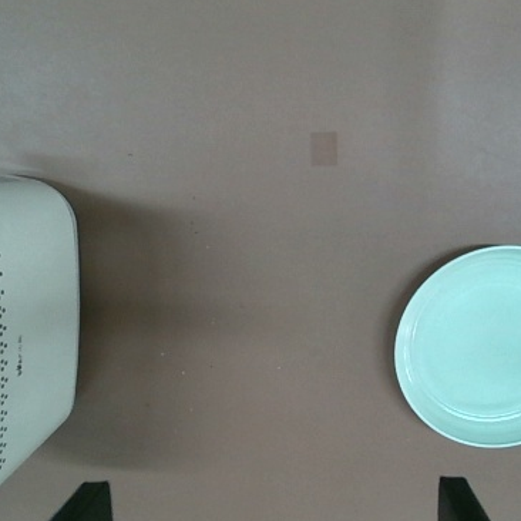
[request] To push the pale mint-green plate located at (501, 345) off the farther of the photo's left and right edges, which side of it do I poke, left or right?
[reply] Right
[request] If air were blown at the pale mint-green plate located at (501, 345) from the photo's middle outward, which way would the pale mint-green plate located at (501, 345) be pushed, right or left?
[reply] Right
